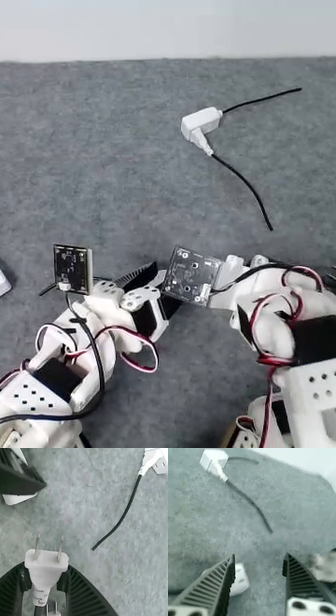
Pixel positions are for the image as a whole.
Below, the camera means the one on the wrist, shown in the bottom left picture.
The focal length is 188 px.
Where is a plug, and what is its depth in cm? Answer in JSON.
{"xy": [46, 560], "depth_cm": 10.7}
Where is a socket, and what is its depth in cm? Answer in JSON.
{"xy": [21, 499], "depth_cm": 18.2}
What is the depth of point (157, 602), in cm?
36.1
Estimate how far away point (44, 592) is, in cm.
11.8
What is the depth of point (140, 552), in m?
0.312
